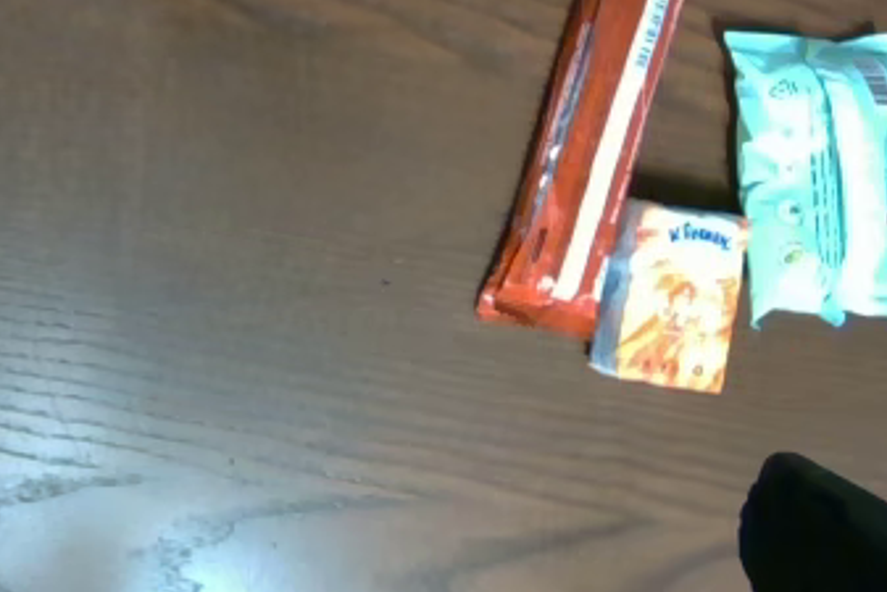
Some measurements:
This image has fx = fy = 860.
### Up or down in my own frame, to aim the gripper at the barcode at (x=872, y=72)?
down

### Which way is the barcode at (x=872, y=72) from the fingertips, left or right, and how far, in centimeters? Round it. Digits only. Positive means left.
-21

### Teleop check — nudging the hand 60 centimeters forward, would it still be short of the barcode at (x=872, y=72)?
No.

